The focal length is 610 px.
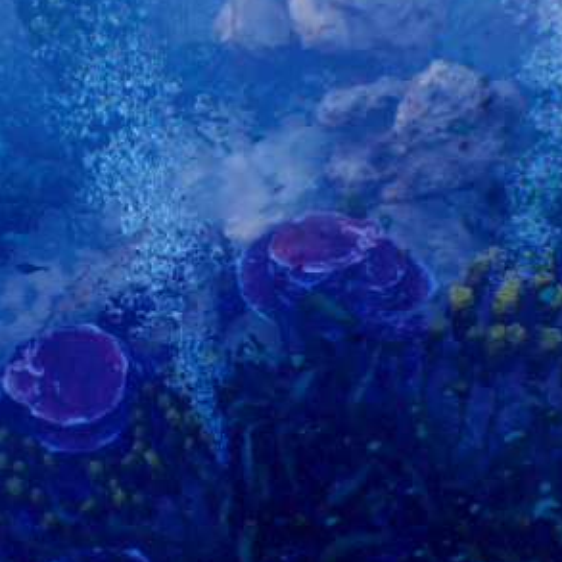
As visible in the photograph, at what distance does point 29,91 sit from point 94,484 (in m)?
5.97

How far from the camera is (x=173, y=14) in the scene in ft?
35.5

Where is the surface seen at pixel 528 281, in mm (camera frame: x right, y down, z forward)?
(2040, -3, 5891)

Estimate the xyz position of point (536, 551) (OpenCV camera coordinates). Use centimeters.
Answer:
(138, 153, 387)

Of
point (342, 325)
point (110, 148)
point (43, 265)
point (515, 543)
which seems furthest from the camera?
point (110, 148)

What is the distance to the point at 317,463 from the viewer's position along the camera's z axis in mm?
5375

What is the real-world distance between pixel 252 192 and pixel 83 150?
2406mm

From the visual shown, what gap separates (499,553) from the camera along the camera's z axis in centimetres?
431

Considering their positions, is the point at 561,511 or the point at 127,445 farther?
the point at 127,445

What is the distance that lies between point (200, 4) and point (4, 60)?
12.6ft

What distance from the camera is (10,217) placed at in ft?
23.3

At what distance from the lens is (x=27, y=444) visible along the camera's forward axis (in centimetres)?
527

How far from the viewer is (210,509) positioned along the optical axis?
15.4 feet

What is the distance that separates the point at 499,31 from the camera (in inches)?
398

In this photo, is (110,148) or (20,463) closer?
(20,463)

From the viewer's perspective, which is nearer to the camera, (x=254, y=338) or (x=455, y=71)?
(x=254, y=338)

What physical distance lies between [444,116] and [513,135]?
5.25 feet

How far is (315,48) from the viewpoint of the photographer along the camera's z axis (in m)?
8.23

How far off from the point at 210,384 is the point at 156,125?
490cm

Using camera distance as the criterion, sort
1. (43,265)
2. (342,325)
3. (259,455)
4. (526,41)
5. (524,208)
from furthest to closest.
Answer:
1. (526,41)
2. (43,265)
3. (524,208)
4. (342,325)
5. (259,455)

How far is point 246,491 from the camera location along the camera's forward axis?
5.04 meters

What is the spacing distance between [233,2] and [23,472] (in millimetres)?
7329

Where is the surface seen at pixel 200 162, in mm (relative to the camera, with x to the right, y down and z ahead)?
(-1261, -1776, 9087)
